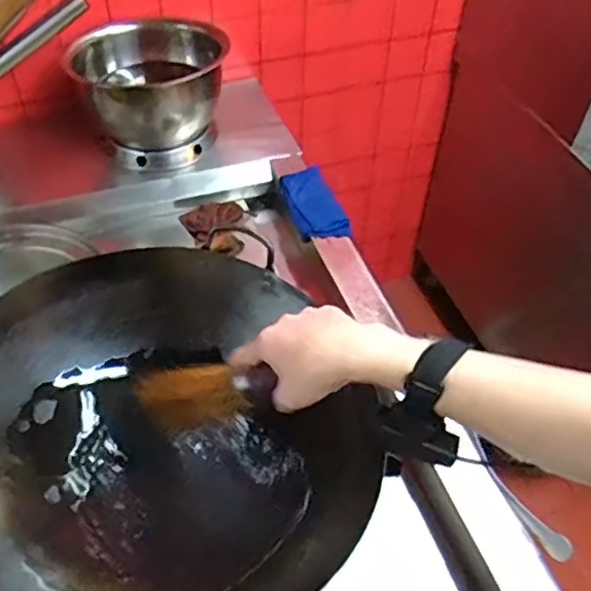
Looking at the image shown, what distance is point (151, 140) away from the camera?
1245 mm

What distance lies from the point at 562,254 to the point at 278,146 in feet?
2.160

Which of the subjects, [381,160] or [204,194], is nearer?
[204,194]

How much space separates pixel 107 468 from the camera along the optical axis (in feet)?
2.581

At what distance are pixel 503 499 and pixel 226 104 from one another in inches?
42.89

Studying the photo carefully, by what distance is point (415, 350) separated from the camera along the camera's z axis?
49.6 centimetres

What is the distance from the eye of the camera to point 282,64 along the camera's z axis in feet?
5.180

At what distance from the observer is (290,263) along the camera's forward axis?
1.220 metres

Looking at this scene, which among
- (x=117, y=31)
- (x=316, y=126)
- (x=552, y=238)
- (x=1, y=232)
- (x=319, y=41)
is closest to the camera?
(x=1, y=232)

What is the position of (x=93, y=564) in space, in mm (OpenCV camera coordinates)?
(-220, 293, 668)

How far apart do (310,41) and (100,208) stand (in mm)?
690

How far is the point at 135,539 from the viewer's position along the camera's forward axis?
0.701 m

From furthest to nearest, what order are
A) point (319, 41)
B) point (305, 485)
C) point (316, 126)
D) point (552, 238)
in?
point (316, 126) > point (319, 41) > point (552, 238) > point (305, 485)

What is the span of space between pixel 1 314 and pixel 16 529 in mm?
252

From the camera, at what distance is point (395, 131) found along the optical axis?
6.039ft

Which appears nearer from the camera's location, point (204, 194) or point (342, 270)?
point (342, 270)

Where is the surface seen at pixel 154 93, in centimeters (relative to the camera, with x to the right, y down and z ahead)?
(-24.4, -34.7, 114.0)

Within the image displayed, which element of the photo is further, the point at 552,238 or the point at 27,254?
the point at 552,238

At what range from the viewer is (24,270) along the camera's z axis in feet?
3.486

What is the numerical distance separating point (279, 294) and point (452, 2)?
1.053m

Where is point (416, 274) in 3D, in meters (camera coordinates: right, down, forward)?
(0.388, -0.064, 2.106)

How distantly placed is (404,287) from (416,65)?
0.704 metres

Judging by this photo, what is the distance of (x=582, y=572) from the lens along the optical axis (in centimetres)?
161.6
